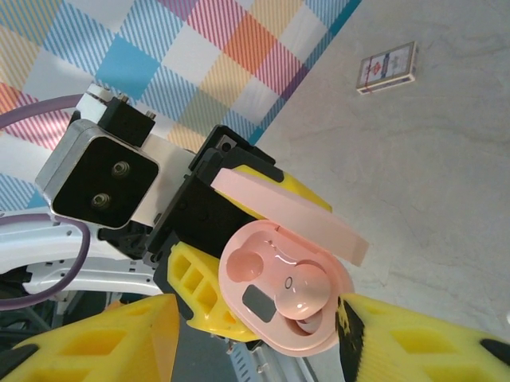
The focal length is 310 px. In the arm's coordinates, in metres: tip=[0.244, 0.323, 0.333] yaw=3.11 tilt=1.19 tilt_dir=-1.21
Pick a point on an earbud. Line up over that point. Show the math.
Earbud: at (304, 294)
Going straight down, the gripper lands at: (294, 318)
Offset right in the picture ≈ 0.006 m
Offset up in the picture ≈ 0.007 m
Picture right, in the arm's axes = (cos(yaw), sin(yaw)) = (cos(3.11), sin(3.11)) = (-1.000, 0.032)
Picture up, in the arm's axes = (-sin(yaw), cos(yaw)) = (-0.032, -1.000)
Move = offset right × picture right + offset up × picture up = 0.006 × (-1.000, 0.032) + 0.007 × (-0.032, -1.000) = (-0.006, -0.007) m
Goal = tip + move = (0.244, 0.323) + (-0.006, -0.007) = (0.238, 0.316) m
Length of the move = √((-0.006)² + (-0.007)²) = 0.009 m
Lined up before the move (within 0.02 m)? 0.009 < 0.02, so yes
